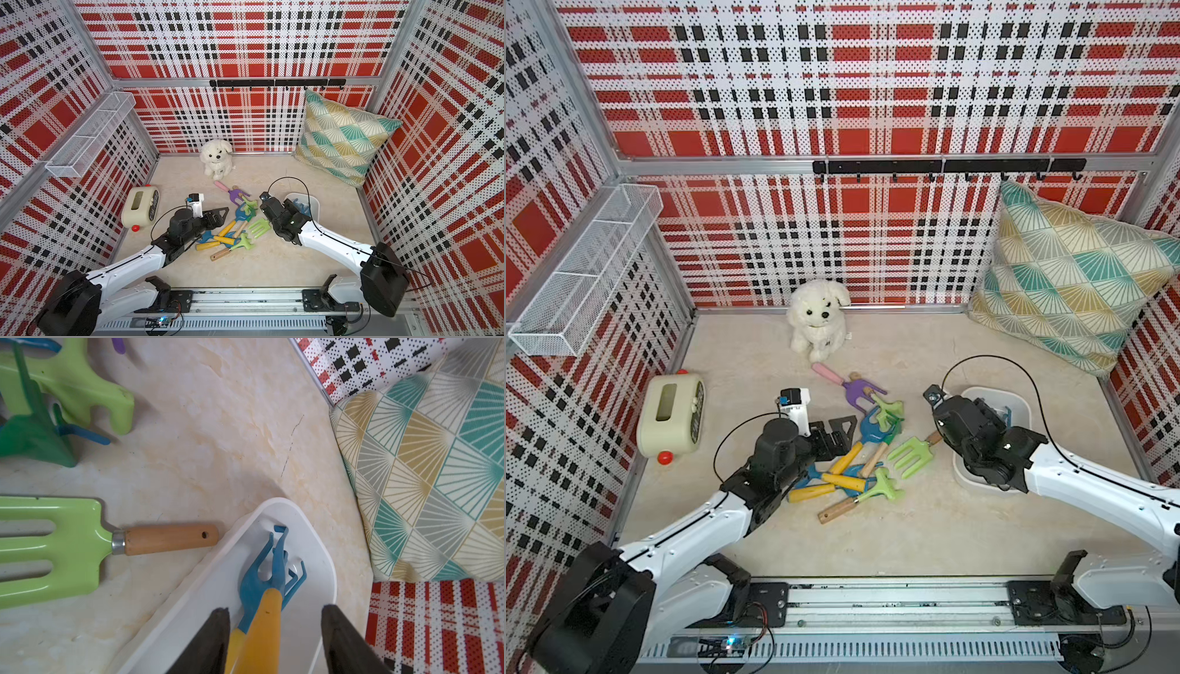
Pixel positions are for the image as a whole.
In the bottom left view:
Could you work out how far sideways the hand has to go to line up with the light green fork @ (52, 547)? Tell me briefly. For the light green fork @ (52, 547): 16.6 centimeters left.
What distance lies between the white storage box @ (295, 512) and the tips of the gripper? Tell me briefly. Looks like 15.2 centimeters.
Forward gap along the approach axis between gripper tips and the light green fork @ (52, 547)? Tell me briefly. Roughly 5.5 centimeters.
